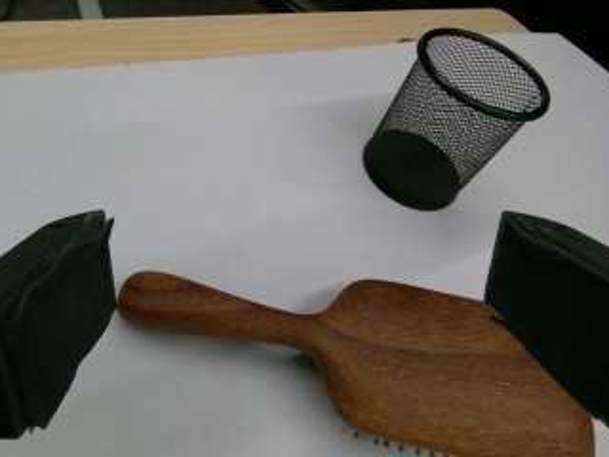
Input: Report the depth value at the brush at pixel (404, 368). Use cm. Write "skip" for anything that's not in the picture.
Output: ~20.2 cm
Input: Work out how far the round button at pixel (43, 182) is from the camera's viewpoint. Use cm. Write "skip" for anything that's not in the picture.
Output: skip
